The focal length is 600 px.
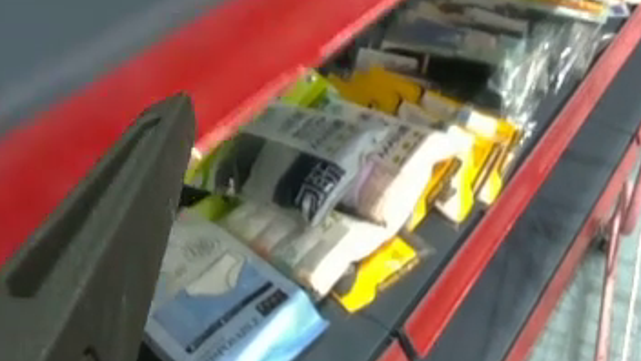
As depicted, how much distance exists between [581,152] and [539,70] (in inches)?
18.78

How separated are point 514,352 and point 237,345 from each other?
57.1 centimetres

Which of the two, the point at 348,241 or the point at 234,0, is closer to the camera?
the point at 234,0

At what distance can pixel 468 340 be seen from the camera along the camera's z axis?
94.2cm

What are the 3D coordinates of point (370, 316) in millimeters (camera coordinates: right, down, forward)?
(49, 125, 573)

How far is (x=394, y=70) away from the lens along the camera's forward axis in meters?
0.771

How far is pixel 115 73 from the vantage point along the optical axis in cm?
18.8

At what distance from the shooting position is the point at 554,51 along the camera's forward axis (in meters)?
0.778

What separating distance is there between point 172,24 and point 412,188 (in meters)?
0.440

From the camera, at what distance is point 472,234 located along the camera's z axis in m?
0.631

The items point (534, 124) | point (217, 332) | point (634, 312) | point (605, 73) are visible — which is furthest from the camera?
point (634, 312)

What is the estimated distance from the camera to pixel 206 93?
0.208 meters

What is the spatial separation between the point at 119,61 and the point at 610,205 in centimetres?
116.0

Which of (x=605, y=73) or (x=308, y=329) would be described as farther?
(x=605, y=73)

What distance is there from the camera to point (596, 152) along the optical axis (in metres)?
1.161

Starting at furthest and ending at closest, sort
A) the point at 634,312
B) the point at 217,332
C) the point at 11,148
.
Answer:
the point at 634,312, the point at 217,332, the point at 11,148

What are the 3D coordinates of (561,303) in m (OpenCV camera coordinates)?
(0.440, 0.223, 1.082)

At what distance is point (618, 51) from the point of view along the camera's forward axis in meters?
0.844

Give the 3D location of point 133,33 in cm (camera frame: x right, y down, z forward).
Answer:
(-5.6, -4.5, 19.0)

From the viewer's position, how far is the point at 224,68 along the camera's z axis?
0.693ft

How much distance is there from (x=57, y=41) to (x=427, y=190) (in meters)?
0.487

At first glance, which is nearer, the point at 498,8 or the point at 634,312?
the point at 498,8

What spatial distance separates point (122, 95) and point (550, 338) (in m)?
1.025
